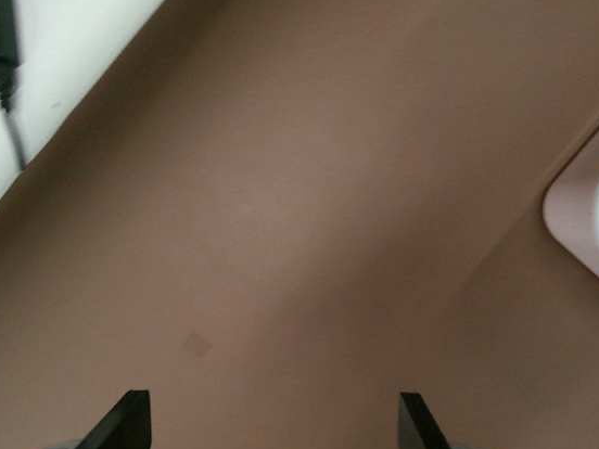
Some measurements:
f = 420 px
(1) Are the camera and pixel (469, 283) more than 20 cm apart?
Solution: Yes
(2) What distance is pixel (52, 108) from the camera at? Reply in plain English.
Solution: Somewhere near 42.6 cm.
(3) Tell me the distance between the camera and pixel (214, 433). Reply in plain English.
Solution: Pixel (214, 433) sits about 47.6 cm away.
(4) Range to pixel (511, 286)? Reply in plain English.
Solution: The camera is 45.6 cm from pixel (511, 286).
(5) Depth estimate for pixel (246, 318), please. Reply in plain English.
Solution: The camera is 46.8 cm from pixel (246, 318).
